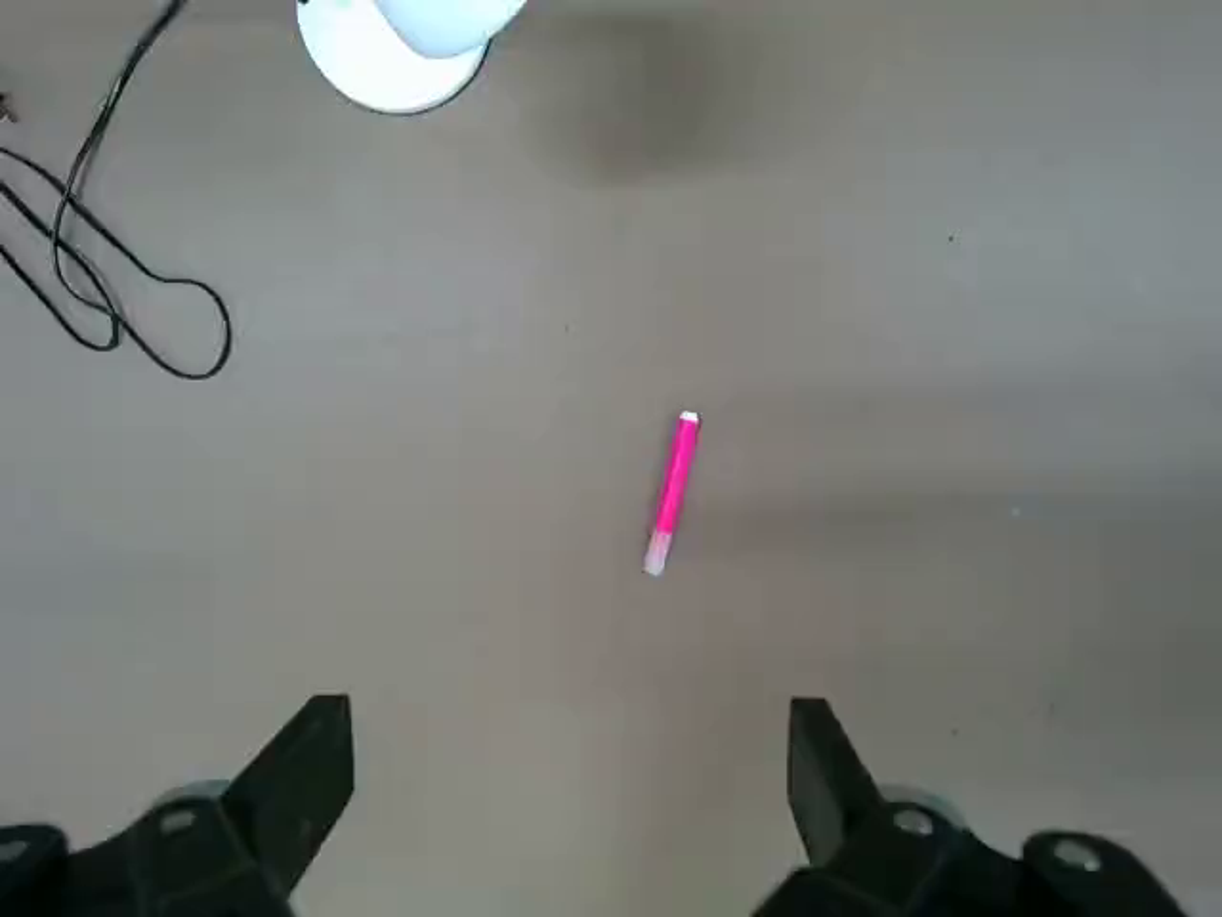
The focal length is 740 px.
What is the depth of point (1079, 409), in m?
0.578
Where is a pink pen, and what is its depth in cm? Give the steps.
Location: (690, 421)
Opposite edges: (653, 573), (692, 412)
Apparent size = √((692 - 653)² + (573 - 412)²) = 166 px
Actual size ≈ 13.3 cm
Depth = focal length · actual size / apparent size = 740 · 13.3 / 166 = 59.3 cm
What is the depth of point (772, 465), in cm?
58.7
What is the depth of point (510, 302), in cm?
56.9
